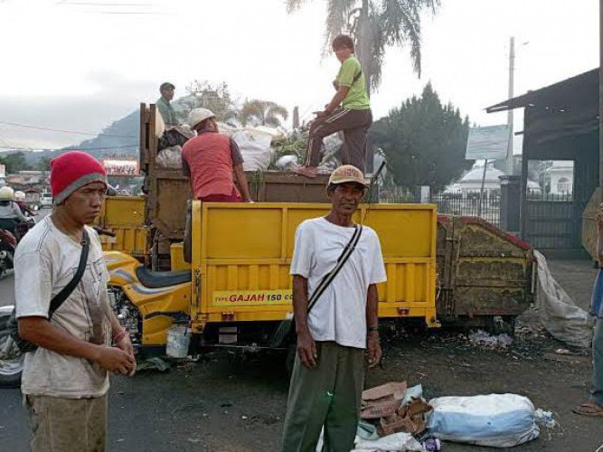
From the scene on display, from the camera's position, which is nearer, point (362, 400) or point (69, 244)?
point (69, 244)

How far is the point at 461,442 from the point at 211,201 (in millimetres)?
2860

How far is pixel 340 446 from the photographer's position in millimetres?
3072

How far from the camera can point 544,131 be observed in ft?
50.1

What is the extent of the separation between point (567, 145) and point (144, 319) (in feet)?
46.4

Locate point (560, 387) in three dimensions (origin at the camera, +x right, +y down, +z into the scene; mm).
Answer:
(2372, 1481, 5419)

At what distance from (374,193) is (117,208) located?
16.6ft

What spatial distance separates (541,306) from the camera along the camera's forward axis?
7.03 meters

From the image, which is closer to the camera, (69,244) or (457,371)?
(69,244)

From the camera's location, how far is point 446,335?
7.05 m

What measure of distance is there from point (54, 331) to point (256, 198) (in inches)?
177

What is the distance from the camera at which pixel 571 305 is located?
6937 millimetres

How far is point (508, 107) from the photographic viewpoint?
14.9 meters

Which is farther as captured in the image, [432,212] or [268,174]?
[268,174]

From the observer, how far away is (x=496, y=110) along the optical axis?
15176mm

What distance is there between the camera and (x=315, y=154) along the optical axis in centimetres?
661

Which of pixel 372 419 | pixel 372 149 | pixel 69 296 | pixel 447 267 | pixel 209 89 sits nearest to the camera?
pixel 69 296

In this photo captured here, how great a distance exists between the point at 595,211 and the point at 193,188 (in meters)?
8.59

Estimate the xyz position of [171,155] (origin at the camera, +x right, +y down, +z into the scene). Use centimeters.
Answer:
(-146, -79, 660)

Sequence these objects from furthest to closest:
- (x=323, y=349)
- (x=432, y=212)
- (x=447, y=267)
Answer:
(x=447, y=267) > (x=432, y=212) > (x=323, y=349)

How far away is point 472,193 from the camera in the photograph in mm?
20442

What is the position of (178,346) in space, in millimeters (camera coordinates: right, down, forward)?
(-1017, 997, 4855)

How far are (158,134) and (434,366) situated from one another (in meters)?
3.87
